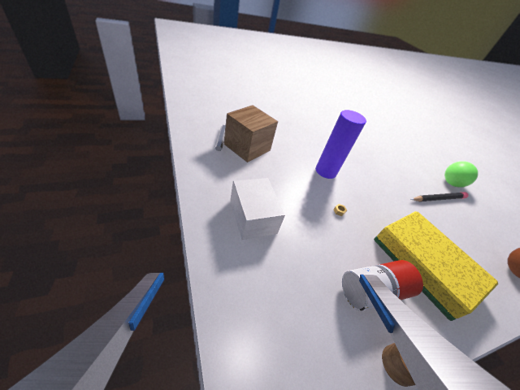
Aligning with the cylinder at <340, 143>. Lateral correction? Vertical correction (centimetres)? Round it.
Roughly 9 centimeters to the right and 5 centimeters up.
With respect to the TCP, which is closer, the sponge at <438, 265> or the battery?
The answer is the battery.
Along the gripper's forward direction, how far do the fingertips have left to the cube at <249, 132> (centimetres)? Round it.
19 centimeters along the approach axis.
Along the approach direction, how far is the cylinder at <340, 143> past the fingertips (centimetres)? Round it.
Estimated 19 centimeters.
Shift the hand to face the cube at <249, 132>: how much over and up or down (centimetres)? Round it.
Just 1 centimeter to the left and 6 centimeters up.
Does the end effector need a leftward or rightward shift to align with the nut?
Right, judging by the image.
How far apart are the fingertips and the ball at <461, 174> (centimetres)? Round it.
My estimate: 38 centimeters.
Where is the driver bit relative to my fingertips, in my own frame (centimetres)? Round it.
Should be 6 centimeters to the left, 5 centimeters up and 23 centimeters forward.
